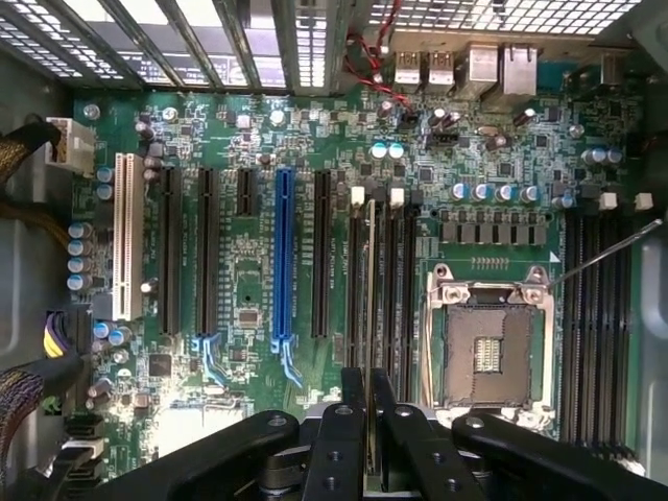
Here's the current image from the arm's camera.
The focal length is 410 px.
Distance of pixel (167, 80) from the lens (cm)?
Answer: 21.4cm.
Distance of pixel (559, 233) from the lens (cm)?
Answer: 23.6cm.
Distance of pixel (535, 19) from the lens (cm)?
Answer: 18.3cm.
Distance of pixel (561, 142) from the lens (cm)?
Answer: 23.5cm.
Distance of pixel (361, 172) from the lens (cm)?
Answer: 23.0cm.
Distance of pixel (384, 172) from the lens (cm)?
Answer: 23.0cm.
